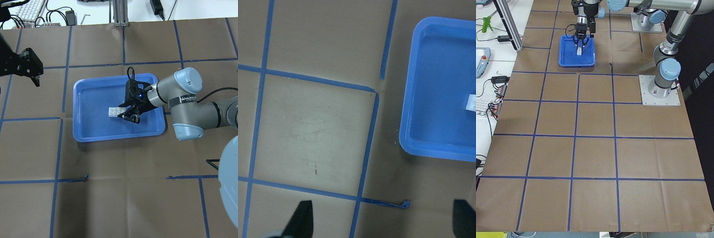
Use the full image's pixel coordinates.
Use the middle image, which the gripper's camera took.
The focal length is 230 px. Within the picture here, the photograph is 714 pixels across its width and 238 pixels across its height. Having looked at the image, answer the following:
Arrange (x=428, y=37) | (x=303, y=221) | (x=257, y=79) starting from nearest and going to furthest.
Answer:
(x=303, y=221), (x=428, y=37), (x=257, y=79)

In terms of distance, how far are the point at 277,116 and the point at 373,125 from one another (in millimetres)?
204

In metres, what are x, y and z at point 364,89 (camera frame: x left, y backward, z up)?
(-0.016, -0.475, 0.061)

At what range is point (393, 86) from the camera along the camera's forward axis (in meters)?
0.471

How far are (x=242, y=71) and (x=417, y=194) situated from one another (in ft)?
1.486

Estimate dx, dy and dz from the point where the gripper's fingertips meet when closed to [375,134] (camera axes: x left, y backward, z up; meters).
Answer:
(-0.020, -0.326, 0.025)

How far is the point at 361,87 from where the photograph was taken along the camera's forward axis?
1.557ft

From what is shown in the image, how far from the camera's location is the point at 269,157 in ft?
1.661

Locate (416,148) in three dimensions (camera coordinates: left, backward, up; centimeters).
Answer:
(-12.1, -45.9, -6.0)

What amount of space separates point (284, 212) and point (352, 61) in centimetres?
36.4

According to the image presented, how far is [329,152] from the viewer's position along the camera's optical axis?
49.7 centimetres

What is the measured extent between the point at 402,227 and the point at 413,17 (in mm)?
450

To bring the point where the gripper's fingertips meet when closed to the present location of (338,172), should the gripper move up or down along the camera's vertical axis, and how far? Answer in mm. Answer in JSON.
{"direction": "down", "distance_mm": 59}

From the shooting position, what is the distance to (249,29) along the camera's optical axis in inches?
18.60

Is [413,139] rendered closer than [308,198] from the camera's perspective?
Yes

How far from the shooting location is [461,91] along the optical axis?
1.518ft

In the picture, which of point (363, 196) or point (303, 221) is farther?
point (363, 196)

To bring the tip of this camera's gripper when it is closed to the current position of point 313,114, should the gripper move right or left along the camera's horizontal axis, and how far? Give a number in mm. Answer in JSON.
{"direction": "left", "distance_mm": 111}

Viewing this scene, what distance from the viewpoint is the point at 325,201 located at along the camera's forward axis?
0.513 meters

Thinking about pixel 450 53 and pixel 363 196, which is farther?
pixel 363 196

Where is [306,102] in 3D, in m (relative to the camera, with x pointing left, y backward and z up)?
(0.106, -0.486, 0.034)

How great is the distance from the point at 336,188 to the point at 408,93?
0.258 meters

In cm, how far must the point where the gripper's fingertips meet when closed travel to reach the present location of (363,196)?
36.4

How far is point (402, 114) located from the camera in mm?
445

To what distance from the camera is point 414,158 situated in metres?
0.488

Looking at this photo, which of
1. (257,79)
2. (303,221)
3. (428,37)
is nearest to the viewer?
(303,221)

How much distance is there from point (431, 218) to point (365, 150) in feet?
0.699
